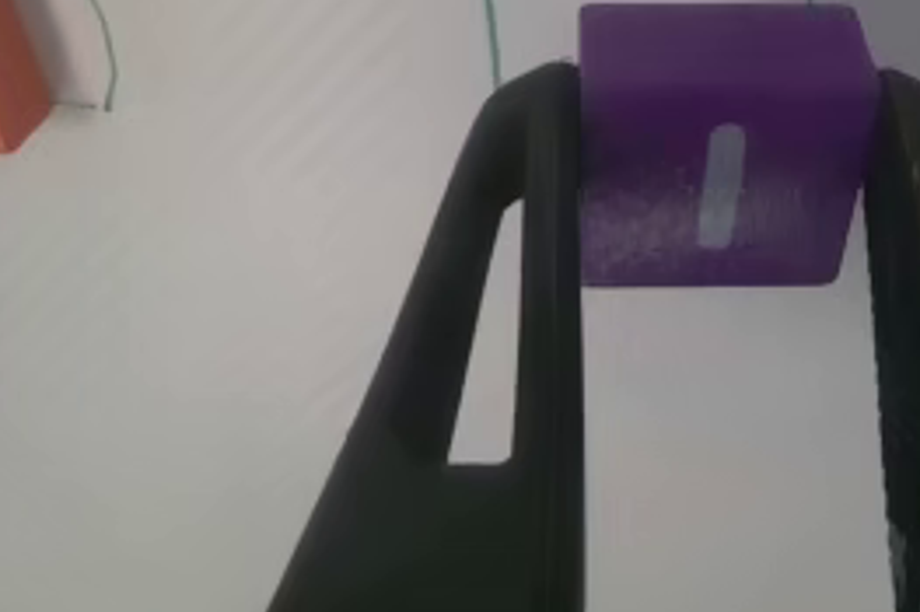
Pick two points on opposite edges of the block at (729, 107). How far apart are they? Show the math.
Actual size ≈ 3.2 cm
Endpoints: (729, 5), (729, 285)
Size in the image = 285 − 5 = 280 px
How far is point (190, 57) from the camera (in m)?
0.182
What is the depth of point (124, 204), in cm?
20.0
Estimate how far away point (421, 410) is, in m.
0.083
